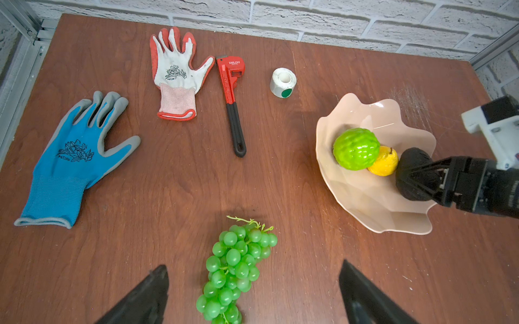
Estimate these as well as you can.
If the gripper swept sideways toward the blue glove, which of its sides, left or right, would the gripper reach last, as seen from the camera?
left

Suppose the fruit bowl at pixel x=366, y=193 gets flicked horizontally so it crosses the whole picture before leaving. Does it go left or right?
left

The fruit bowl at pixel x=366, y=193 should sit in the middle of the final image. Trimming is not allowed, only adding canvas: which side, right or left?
right

